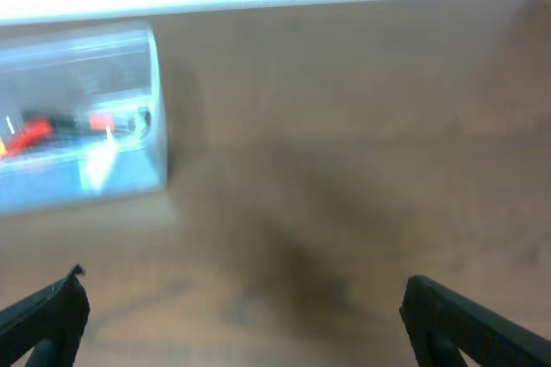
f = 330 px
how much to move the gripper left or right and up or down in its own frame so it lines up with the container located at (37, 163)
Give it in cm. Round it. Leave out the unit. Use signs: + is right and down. [-19, 4]
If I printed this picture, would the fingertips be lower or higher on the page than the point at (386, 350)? higher
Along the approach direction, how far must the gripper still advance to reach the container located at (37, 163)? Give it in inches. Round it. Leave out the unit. 8
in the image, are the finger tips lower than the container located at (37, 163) yes
